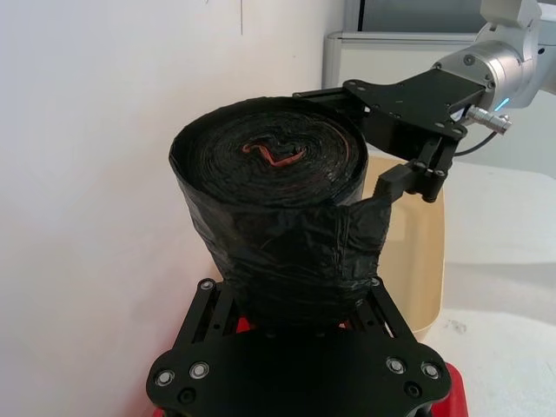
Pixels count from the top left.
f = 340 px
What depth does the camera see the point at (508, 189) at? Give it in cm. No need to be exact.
I'd estimate 73 centimeters.
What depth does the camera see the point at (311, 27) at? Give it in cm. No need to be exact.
I'd estimate 84 centimeters.
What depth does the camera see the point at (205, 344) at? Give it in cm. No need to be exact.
I'd estimate 11 centimeters.
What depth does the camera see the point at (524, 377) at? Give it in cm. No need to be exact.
I'd estimate 38 centimeters.
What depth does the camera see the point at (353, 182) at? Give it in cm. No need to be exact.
I'd estimate 9 centimeters.
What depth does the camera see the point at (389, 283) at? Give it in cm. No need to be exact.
I'd estimate 50 centimeters.
